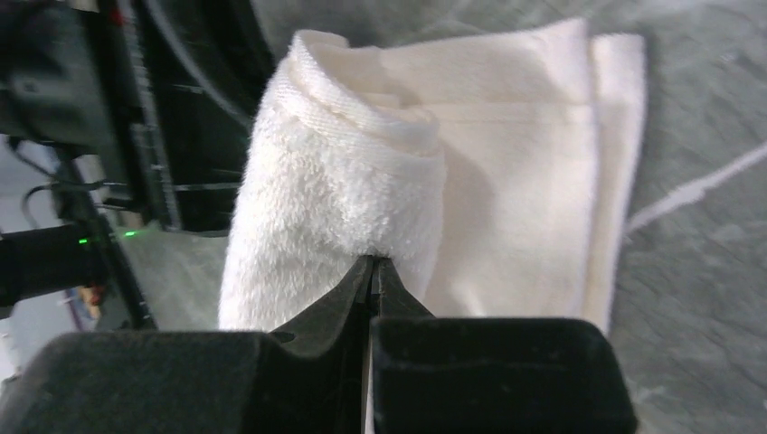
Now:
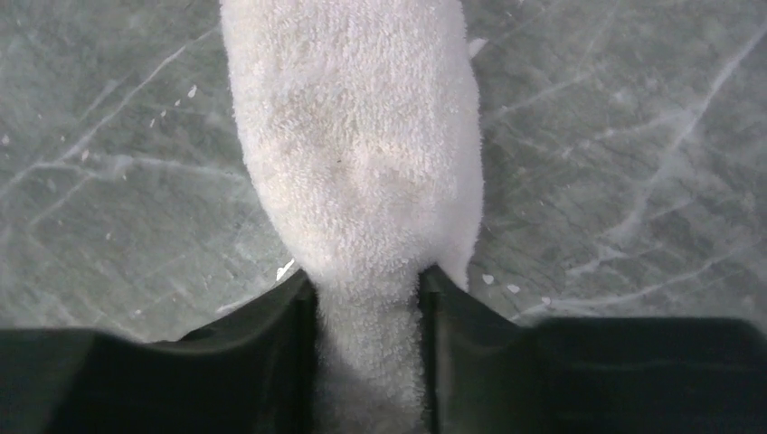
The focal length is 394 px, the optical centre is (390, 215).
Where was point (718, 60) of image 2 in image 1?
out of view
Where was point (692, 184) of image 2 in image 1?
out of view
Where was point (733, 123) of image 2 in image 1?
out of view
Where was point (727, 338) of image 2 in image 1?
on the gripper
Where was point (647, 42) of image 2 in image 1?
out of view
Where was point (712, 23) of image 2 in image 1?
out of view
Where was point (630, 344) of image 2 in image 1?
on the gripper
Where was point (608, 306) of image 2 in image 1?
out of view
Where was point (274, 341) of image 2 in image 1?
on the gripper
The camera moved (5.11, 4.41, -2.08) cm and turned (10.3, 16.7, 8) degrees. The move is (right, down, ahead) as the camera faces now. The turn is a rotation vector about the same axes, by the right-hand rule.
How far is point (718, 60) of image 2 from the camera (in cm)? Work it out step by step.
Match in image 1: out of view, so can't triangulate
Depth: about 13.9 cm
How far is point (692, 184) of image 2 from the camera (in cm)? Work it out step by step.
Match in image 1: out of view, so can't triangulate
Depth: about 14.2 cm
